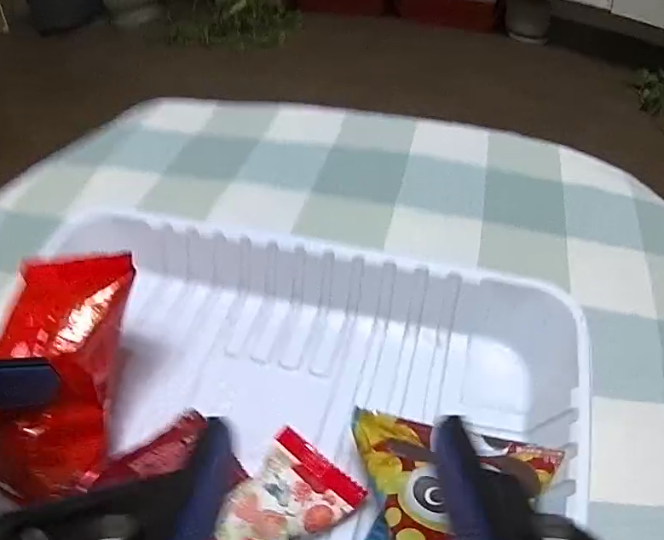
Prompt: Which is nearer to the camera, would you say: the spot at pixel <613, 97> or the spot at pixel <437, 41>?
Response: The nearer to the camera, of the spot at pixel <613, 97> and the spot at pixel <437, 41>, is the spot at pixel <613, 97>.

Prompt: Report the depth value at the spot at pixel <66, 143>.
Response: The distance between the lens and the spot at pixel <66, 143> is 1.32 metres.

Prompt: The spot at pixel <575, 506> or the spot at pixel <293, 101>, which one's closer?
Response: Comparing how far the spot at pixel <293, 101> and the spot at pixel <575, 506> are from the camera, the nearer is the spot at pixel <575, 506>.

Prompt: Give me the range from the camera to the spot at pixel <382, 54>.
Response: The camera sees the spot at pixel <382, 54> at a depth of 1.51 metres.

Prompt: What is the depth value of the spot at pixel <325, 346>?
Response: The z-distance from the camera to the spot at pixel <325, 346> is 0.25 metres.

